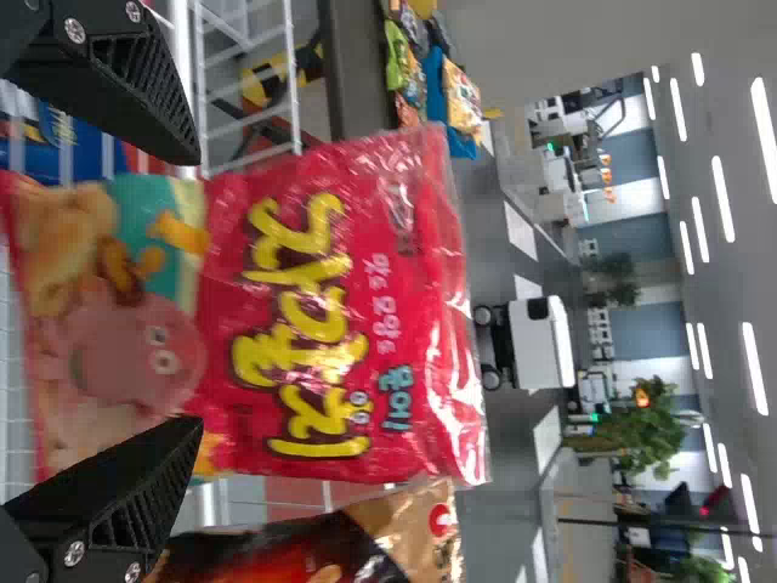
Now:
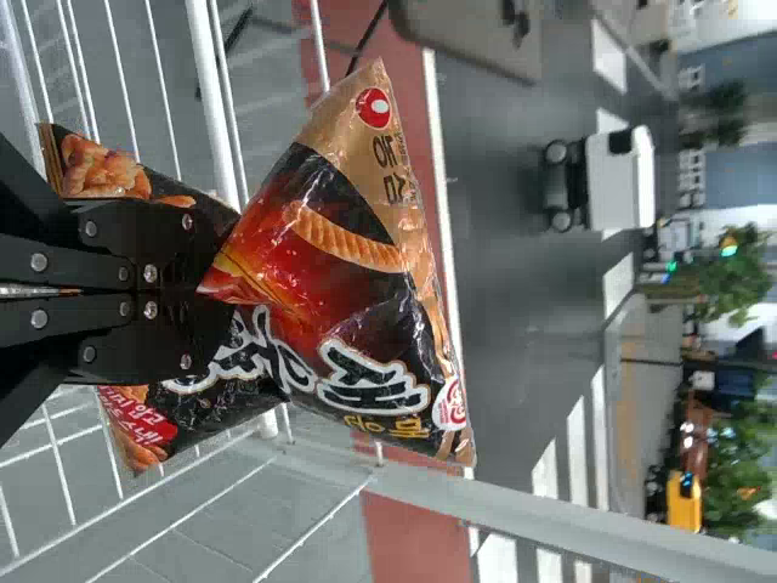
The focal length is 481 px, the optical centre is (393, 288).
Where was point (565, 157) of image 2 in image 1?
[490, 320]
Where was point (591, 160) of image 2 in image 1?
[514, 324]
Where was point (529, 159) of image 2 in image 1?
hidden
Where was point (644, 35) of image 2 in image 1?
[547, 216]
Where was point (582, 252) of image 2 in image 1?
[512, 409]
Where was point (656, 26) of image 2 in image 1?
[556, 208]
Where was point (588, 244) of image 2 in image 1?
[516, 401]
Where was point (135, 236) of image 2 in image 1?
moved
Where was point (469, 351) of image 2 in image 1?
hidden
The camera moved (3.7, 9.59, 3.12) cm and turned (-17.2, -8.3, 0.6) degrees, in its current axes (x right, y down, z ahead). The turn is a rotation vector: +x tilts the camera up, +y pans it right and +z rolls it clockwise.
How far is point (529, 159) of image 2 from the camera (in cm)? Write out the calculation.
Match in image 1: hidden, so can't triangulate
Depth ≈ 340.8 cm
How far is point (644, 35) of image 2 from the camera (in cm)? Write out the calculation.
Match in image 1: (547, 216)
Lens distortion: small
Without the rotation = (547, 216) rotated by (17.2, 8.3, -0.6) degrees = (648, 43)
Shift in y = 43 - 35 = 8 px, too small to triangulate
Depth ≈ 575.8 cm
